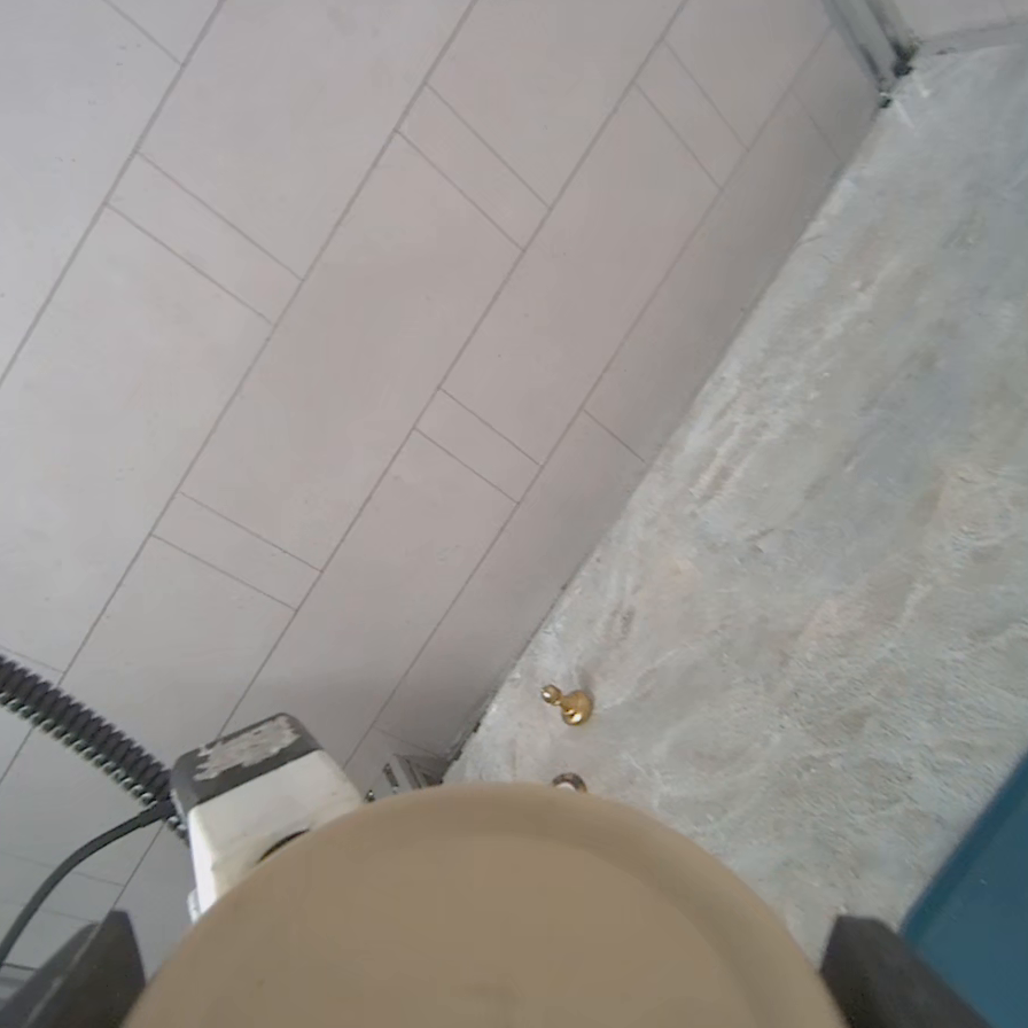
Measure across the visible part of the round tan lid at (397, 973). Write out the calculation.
Real size ~ 6.6 cm
Endpoints: (157, 973), (814, 973)
Apparent size = 814 - 157 = 657 px
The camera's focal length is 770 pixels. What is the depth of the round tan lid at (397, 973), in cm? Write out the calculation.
Distance from the camera = focal length * real size / apparent size = 770 * 6.6 / 657 = 7.7 cm
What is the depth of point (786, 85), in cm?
66.9
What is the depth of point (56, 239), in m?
0.512
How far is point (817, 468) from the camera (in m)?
0.520
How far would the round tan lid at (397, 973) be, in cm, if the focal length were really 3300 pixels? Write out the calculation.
Distance from the camera = focal length * real size / apparent size = 3300 * 6.6 / 657 = 33.2 cm
